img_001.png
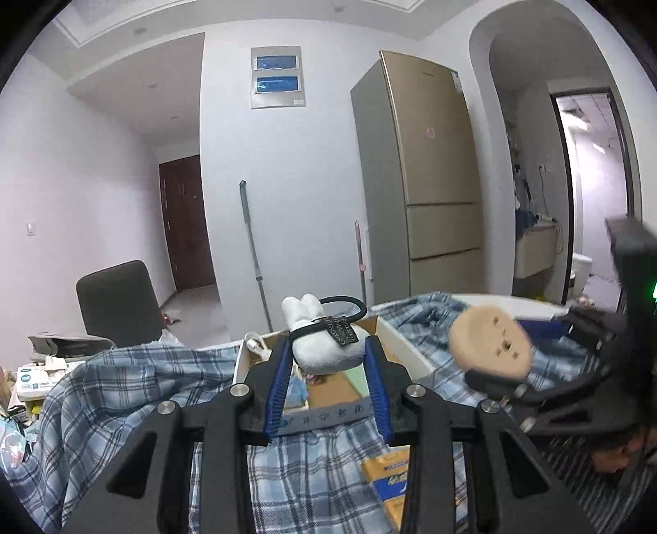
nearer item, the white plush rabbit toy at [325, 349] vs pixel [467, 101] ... The white plush rabbit toy at [325, 349]
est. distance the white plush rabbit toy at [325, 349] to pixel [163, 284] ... 390 centimetres
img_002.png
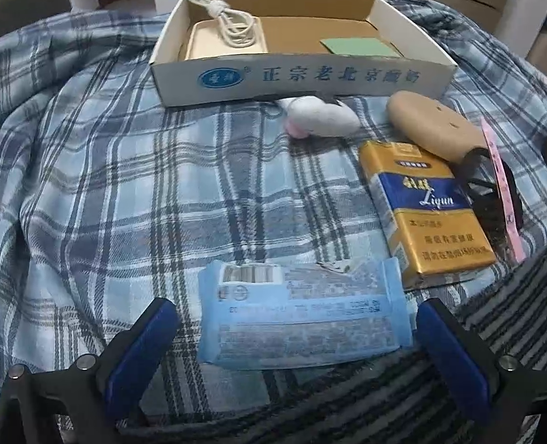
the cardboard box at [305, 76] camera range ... 19 centimetres
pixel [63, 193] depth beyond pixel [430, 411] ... 8 centimetres
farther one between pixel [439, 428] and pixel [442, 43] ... Pixel [442, 43]
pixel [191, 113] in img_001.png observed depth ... 232 centimetres
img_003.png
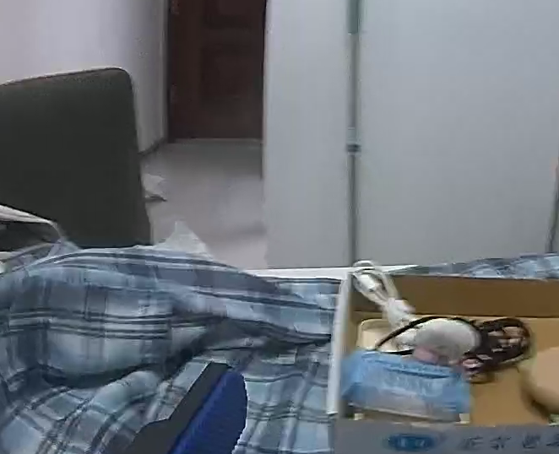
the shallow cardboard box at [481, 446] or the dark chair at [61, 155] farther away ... The dark chair
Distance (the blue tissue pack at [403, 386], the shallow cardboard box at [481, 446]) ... 6 centimetres
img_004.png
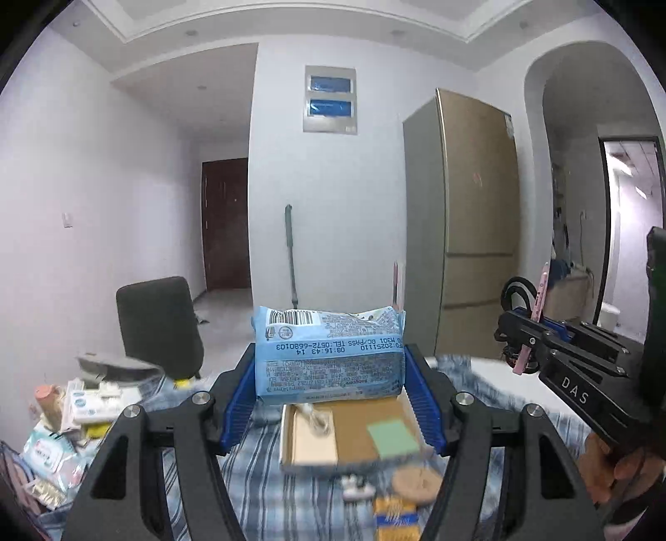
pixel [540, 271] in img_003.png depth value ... 52 centimetres
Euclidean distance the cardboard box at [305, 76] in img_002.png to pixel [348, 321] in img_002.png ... 17 centimetres
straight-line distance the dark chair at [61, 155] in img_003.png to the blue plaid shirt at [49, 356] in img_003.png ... 75 centimetres
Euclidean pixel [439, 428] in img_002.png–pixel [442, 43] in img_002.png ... 39 centimetres
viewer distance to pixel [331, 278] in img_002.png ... 11 centimetres
